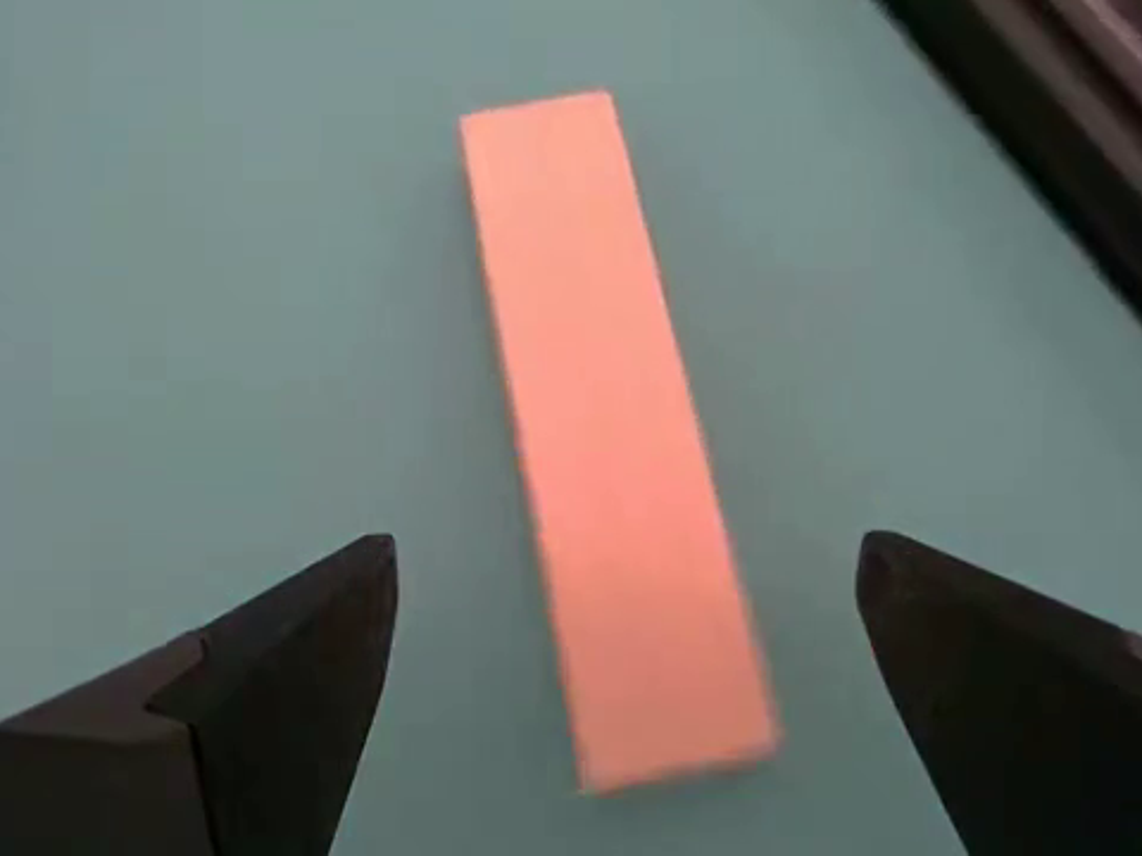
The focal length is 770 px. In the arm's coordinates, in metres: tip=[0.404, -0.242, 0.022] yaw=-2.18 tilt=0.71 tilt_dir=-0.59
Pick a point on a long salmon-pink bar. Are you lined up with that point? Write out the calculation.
Long salmon-pink bar: at (619, 429)
Going straight down, the gripper lands at: (618, 578)
Error right in the picture ≈ 0.001 m
Error up in the picture ≈ 0.025 m
Picture right, in the arm's axes = (cos(yaw), sin(yaw)) = (cos(-2.18), sin(-2.18)) = (-0.572, -0.820)
Picture up, in the arm's axes = (-sin(yaw), cos(yaw)) = (0.820, -0.572)
Move = error right * picture right + error up * picture up = 0.001 * (-0.572, -0.820) + 0.025 * (0.820, -0.572) = (0.020, -0.015) m
Goal = tip + move = (0.404, -0.242) + (0.020, -0.015) = (0.424, -0.257) m
Distance to move = sqrt(0.020^2 + (-0.015)^2) = 0.025 m
Lined up (within 0.02 m)? 0.025 >= 0.02, so no
